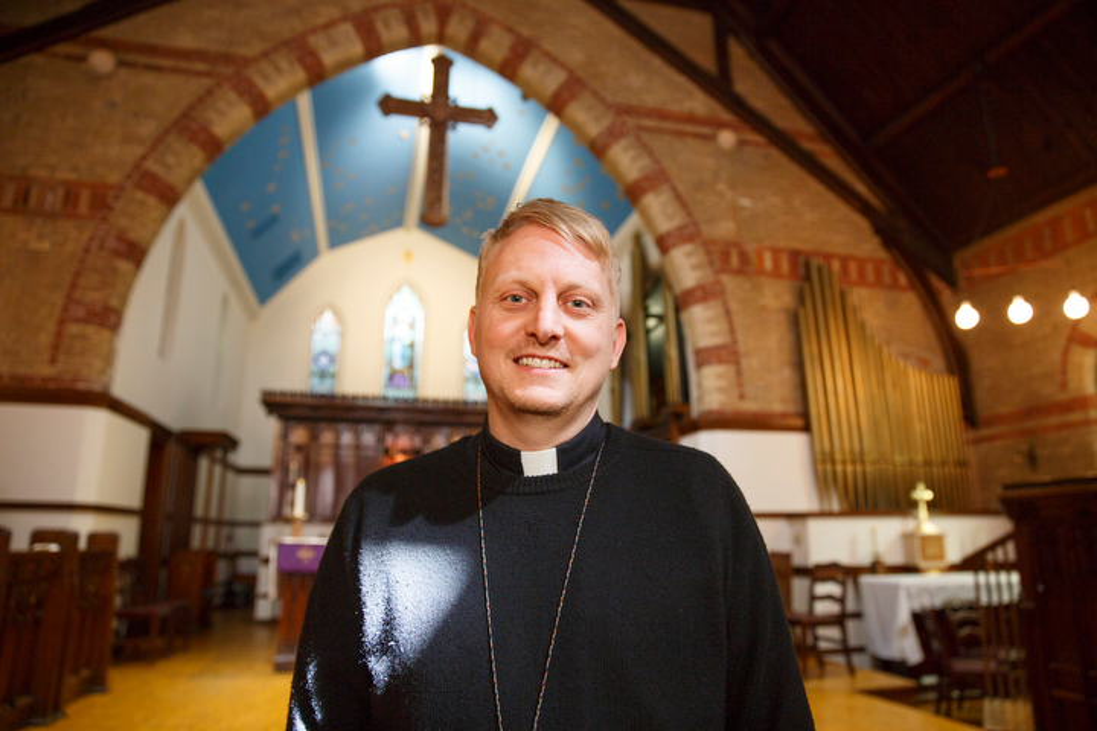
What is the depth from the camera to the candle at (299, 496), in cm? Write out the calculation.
Edge pixels: (298, 477), (298, 522)
Actual size across the view ≈ 41.6 cm
Apparent size = 522 − 477 = 45 px
Focal length ≈ 720 px
Depth = focal length × actual size / apparent size = 720 × 41.6 / 45 = 665.6 cm
